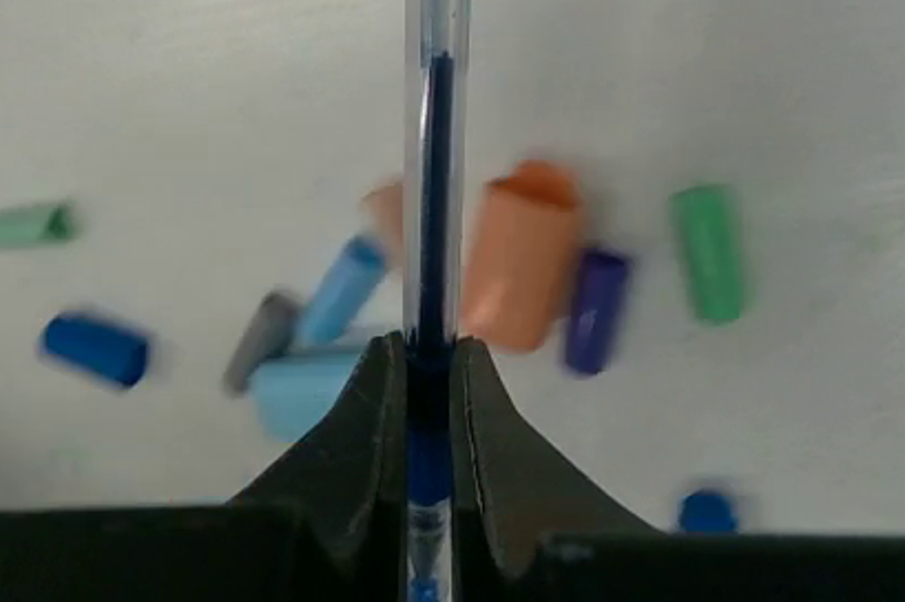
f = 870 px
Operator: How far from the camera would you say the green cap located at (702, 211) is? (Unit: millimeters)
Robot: 194 mm
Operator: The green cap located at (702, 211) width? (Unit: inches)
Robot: 0.5 in
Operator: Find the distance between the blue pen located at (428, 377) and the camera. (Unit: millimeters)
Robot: 129 mm
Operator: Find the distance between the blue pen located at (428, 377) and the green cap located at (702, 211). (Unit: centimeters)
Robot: 9.2 cm
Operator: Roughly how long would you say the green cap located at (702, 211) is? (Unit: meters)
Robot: 0.032 m
